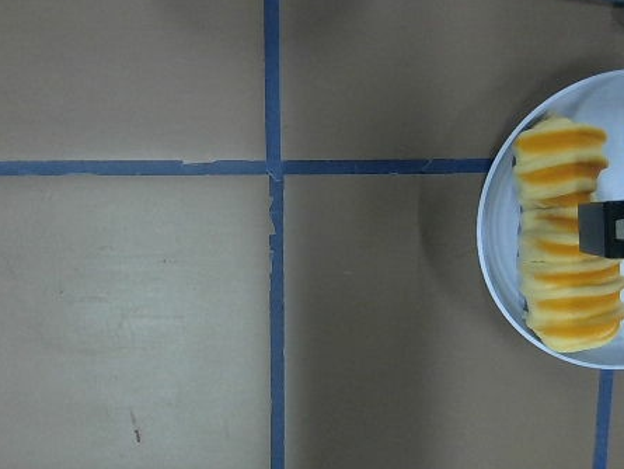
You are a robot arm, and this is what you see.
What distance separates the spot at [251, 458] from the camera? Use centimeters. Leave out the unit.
47.6

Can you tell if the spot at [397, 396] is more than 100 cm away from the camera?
Nope.

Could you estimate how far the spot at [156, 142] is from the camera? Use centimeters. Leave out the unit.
44.2

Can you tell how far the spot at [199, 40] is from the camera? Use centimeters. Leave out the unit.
43.4

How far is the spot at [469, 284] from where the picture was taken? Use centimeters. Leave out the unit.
46.6

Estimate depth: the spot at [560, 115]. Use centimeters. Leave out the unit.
44.1

